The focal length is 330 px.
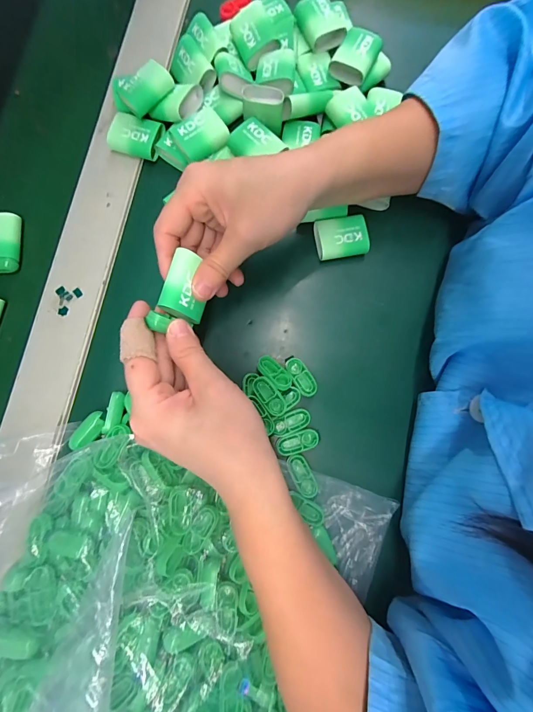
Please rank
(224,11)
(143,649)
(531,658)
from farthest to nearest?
(224,11), (143,649), (531,658)

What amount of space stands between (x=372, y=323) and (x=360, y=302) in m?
0.022

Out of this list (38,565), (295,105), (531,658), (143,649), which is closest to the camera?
(531,658)

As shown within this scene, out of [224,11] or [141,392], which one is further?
[224,11]

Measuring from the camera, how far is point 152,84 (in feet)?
0.913

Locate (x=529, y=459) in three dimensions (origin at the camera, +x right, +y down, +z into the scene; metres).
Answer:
(0.147, 0.058, 0.184)

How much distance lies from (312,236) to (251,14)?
0.665 feet

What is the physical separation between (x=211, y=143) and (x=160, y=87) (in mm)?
63

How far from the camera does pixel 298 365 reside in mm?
272

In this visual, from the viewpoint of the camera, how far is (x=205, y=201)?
0.677 ft

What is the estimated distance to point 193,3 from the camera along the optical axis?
0.360m

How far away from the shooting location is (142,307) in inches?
8.35

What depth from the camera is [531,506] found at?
0.586 feet

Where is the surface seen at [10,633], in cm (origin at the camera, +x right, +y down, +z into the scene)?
(-17.2, 18.6, 22.2)

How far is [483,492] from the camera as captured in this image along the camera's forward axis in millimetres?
199

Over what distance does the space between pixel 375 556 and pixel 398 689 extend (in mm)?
77

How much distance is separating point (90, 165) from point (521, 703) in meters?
0.450

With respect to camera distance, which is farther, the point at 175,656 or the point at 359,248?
the point at 359,248

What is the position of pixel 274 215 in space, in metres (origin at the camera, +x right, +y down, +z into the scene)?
(0.005, -0.087, 0.205)

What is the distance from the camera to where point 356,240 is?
0.925 ft

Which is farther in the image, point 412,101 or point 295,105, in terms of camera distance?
point 295,105

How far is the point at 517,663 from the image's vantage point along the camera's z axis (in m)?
0.135

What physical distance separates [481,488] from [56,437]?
297 mm
